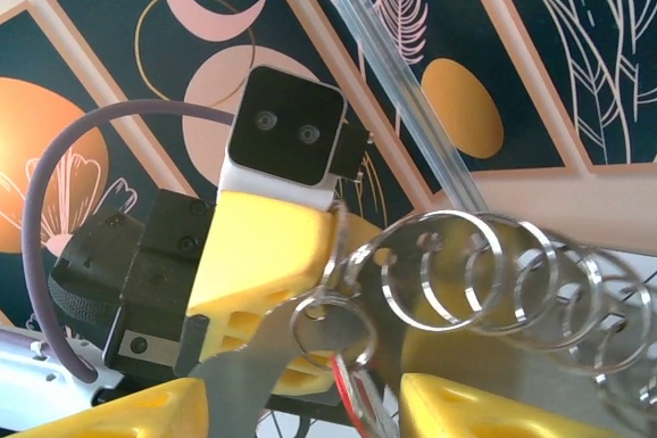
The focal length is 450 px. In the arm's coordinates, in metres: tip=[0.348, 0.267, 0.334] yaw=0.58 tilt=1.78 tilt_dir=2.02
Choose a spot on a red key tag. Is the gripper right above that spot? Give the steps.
Red key tag: at (388, 434)
Spot straight below the gripper: (302, 399)
Gap right in the picture ≈ 0.013 m
Gap up in the picture ≈ -0.010 m
Picture right, in the arm's axes = (cos(yaw), sin(yaw)) = (cos(0.58), sin(0.58)) = (0.836, 0.548)
Picture up, in the arm's axes = (-sin(yaw), cos(yaw)) = (-0.548, 0.836)
Move = gap right * picture right + gap up * picture up = 0.013 * (0.836, 0.548) + (-0.010) * (-0.548, 0.836) = (0.016, -0.001) m
Target = tip + move = (0.348, 0.267) + (0.016, -0.001) = (0.364, 0.266) m
Length of the move = sqrt(0.016^2 + (-0.001)^2) = 0.016 m
Lined up (within 0.02 m)? 0.016 < 0.02, so yes
